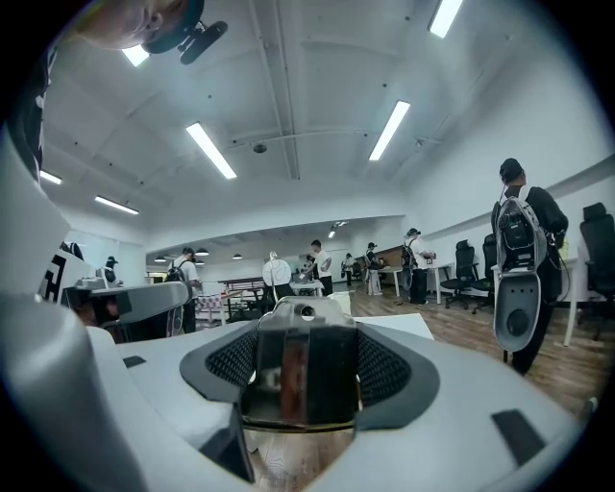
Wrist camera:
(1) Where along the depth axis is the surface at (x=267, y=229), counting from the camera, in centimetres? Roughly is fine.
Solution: Roughly 334 cm.
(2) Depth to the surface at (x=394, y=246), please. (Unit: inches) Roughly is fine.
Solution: Roughly 167 in.
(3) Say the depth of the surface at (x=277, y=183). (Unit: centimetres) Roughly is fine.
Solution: Roughly 348 cm.
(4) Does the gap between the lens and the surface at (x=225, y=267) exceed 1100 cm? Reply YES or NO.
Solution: NO.
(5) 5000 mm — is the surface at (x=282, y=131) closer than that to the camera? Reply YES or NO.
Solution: YES.
